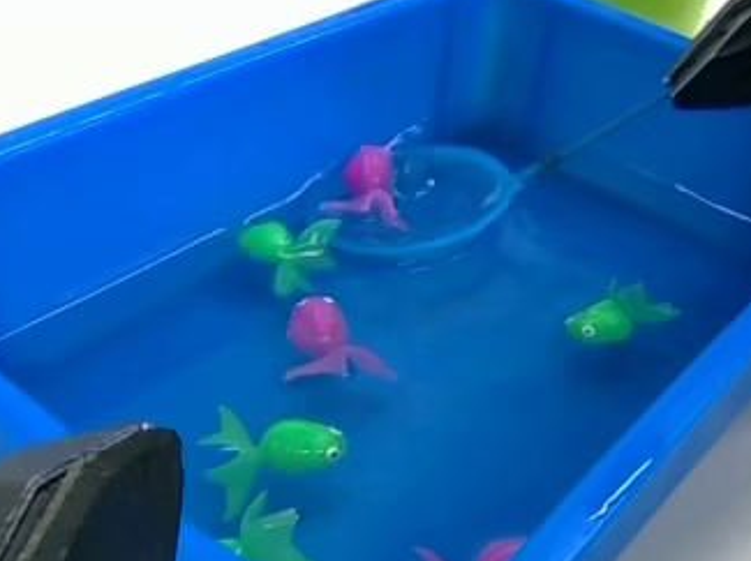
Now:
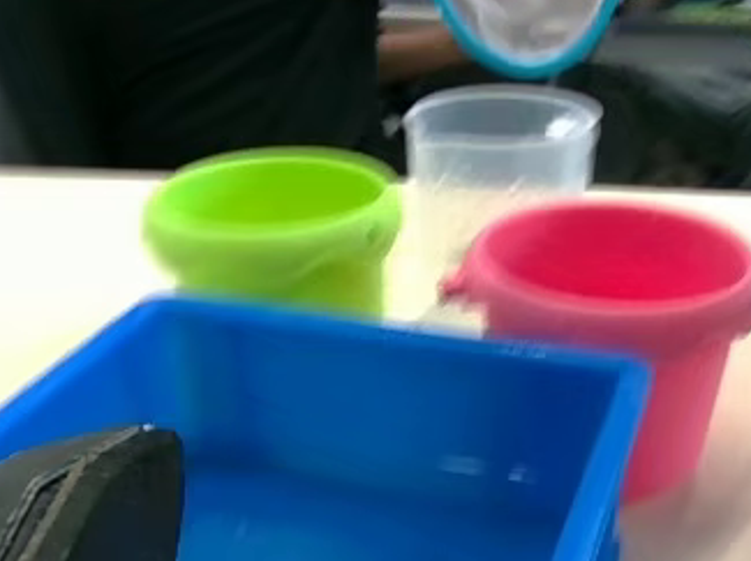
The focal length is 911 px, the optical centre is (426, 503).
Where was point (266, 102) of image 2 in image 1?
out of view
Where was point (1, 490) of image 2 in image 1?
on the gripper
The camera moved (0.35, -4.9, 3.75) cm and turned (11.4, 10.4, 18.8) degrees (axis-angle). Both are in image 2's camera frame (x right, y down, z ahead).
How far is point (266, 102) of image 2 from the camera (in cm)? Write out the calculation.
Match in image 1: out of view, so can't triangulate
Estimated depth ≈ 87.8 cm
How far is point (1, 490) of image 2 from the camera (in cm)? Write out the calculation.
Match in image 1: it moves with the camera, so can't triangulate
Estimated depth ≈ 7.0 cm
